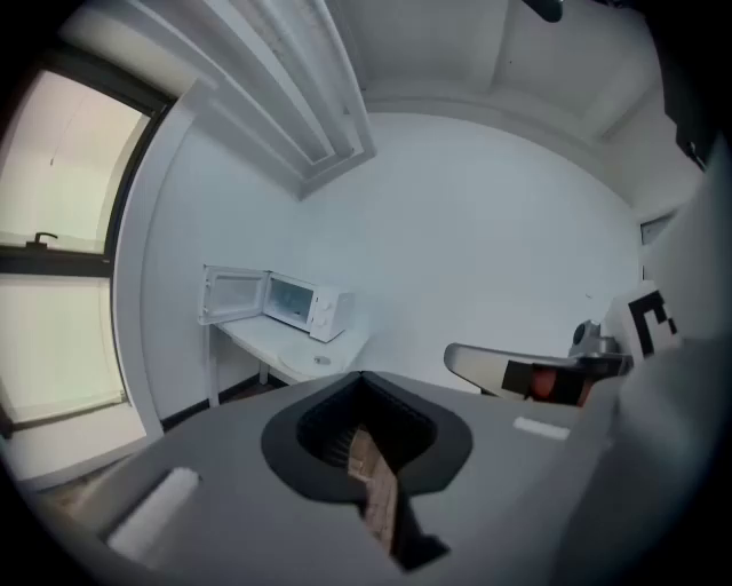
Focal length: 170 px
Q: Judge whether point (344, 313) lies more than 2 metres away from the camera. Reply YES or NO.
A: NO
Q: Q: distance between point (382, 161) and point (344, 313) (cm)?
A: Approximately 108.6 centimetres
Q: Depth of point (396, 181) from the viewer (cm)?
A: Approximately 104.2 centimetres
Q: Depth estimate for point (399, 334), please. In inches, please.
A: Approximately 40.2 inches
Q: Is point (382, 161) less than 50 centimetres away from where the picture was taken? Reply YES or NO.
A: NO
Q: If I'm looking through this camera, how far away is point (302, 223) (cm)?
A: Approximately 120.4 centimetres
